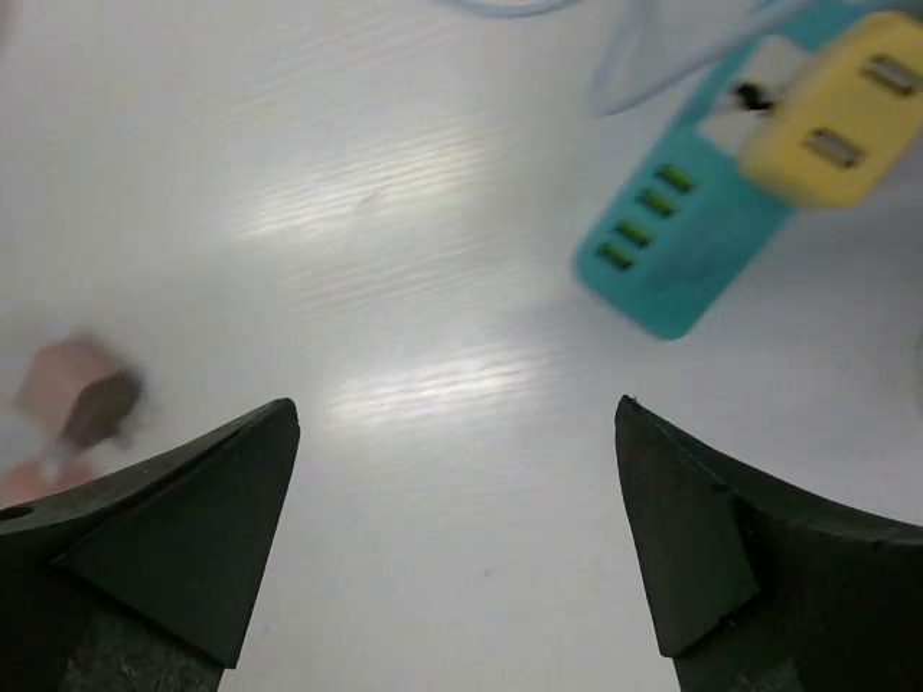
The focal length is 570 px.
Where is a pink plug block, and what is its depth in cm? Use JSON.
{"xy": [78, 389], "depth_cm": 27.5}
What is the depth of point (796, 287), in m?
0.211
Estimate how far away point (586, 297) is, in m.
0.230
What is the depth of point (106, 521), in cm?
7.4
